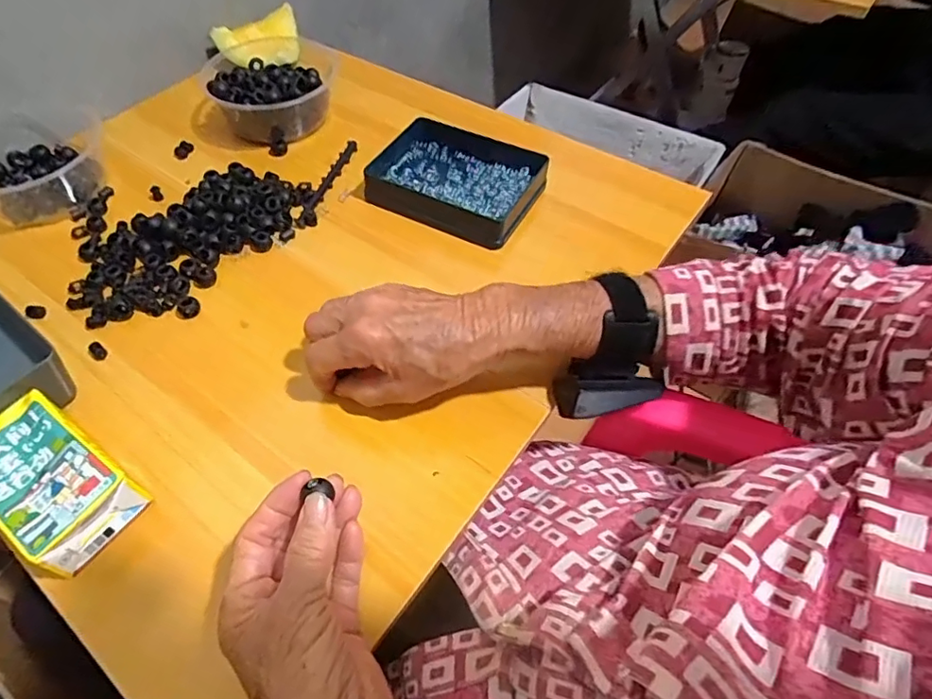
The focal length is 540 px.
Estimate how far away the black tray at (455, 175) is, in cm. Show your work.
Edges: (377, 155), (530, 208)
True size ≈ 15.7 cm
Size in the image = √((530 − 377)² + (208 − 155)²) = 162 px
Depth = focal length × true size ÷ size in the image = 540 × 15.7 ÷ 162 = 52.3 cm
